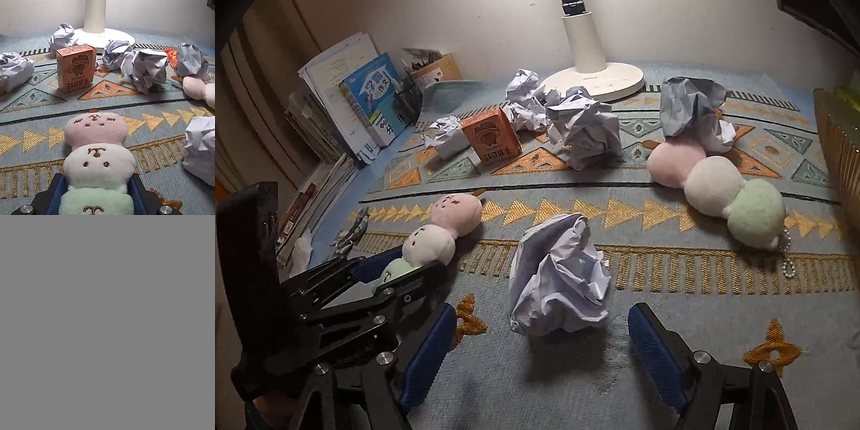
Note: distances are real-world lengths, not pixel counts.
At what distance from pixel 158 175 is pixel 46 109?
13.9 cm

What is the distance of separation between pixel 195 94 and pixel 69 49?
17.8 centimetres

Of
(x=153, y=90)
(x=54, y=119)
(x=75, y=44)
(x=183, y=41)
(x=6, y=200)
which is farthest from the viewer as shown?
(x=183, y=41)

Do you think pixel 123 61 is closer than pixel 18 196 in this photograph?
No

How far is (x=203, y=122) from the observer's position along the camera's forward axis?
0.136 meters

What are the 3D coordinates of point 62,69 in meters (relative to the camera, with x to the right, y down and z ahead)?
(-0.050, -0.044, 0.181)

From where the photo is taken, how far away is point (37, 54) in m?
0.300

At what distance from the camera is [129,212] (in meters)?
0.083

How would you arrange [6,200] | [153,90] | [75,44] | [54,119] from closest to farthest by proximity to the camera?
[6,200] → [54,119] → [153,90] → [75,44]

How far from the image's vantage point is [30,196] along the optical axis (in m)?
0.107

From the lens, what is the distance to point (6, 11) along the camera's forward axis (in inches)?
12.49

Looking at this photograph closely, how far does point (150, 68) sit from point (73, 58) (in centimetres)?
9.2

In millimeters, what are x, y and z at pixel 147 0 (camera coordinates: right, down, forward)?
(120, -315, 410)

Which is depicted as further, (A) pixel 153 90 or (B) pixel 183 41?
(B) pixel 183 41

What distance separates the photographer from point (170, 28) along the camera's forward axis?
48.4cm

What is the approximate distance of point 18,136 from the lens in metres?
0.151

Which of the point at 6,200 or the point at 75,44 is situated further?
the point at 75,44

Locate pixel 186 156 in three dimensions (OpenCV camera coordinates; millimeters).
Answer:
(78, 45, 146)

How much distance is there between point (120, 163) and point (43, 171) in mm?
68

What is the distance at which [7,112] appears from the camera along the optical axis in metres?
0.175

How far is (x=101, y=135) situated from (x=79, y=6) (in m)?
0.388

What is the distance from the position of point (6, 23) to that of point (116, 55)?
31.4cm

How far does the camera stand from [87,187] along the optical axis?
96 mm
